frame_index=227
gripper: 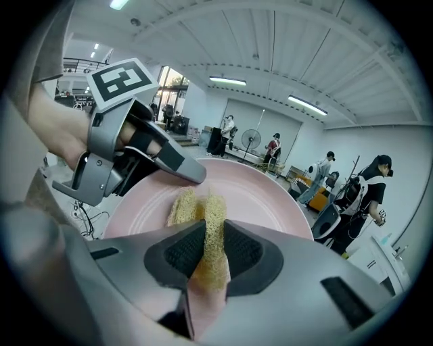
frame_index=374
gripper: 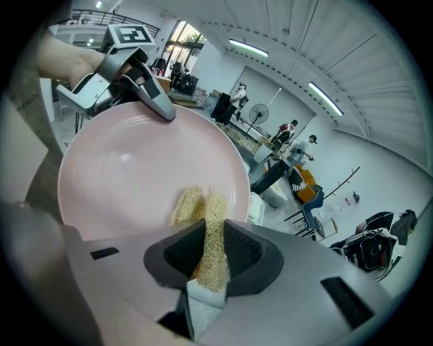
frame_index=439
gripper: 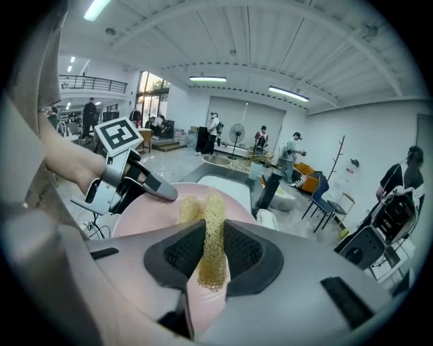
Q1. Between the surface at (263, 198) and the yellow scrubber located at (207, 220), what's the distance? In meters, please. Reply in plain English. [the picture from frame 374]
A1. The straight-line distance between the surface at (263, 198) and the yellow scrubber located at (207, 220) is 1.78 m.

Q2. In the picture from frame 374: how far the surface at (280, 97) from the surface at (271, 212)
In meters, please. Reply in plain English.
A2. Going straight from the surface at (280, 97) to the surface at (271, 212) covers 4.17 m.

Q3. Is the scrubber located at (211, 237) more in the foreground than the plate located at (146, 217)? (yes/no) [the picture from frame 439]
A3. Yes.

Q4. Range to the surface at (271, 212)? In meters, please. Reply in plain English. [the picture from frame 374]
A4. The surface at (271, 212) sits 1.52 m from the camera.

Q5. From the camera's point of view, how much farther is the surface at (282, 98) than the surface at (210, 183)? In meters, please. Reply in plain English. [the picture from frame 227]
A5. Along the optical axis, the surface at (282, 98) is offset behind the surface at (210, 183) by 2.77 m.

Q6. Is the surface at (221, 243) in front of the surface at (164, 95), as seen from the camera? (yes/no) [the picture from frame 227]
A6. Yes.

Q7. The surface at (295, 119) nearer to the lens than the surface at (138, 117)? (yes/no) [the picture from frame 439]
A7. Yes.

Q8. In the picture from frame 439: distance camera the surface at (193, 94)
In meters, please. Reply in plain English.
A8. The surface at (193, 94) is at a depth of 4.14 m.

